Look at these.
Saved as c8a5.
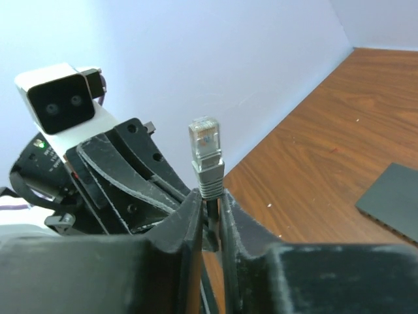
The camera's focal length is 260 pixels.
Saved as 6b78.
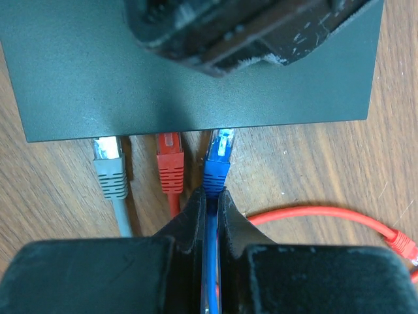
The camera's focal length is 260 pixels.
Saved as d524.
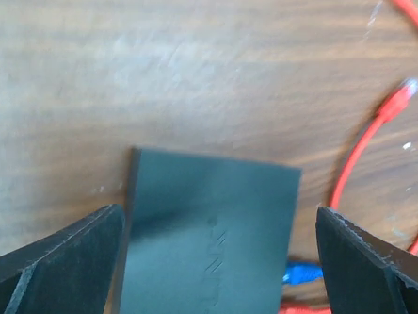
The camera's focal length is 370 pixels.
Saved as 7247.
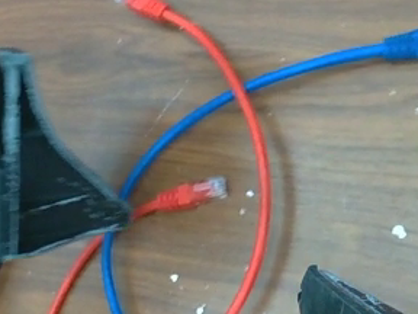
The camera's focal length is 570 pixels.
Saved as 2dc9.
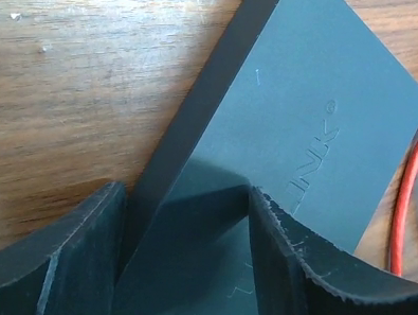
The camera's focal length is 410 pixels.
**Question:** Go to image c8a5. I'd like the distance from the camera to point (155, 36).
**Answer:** 62 centimetres

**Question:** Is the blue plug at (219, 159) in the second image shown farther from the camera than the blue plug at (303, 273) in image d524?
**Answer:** no

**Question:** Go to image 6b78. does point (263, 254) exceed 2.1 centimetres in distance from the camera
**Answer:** yes

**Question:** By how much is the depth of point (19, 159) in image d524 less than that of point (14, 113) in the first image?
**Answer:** 41 centimetres

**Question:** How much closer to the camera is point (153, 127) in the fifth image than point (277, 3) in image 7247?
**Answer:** 20 centimetres

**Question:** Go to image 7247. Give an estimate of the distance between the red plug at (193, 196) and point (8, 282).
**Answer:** 16 centimetres

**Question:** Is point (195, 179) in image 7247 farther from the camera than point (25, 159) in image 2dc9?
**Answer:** yes

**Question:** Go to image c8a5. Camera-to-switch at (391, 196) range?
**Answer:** 41 centimetres

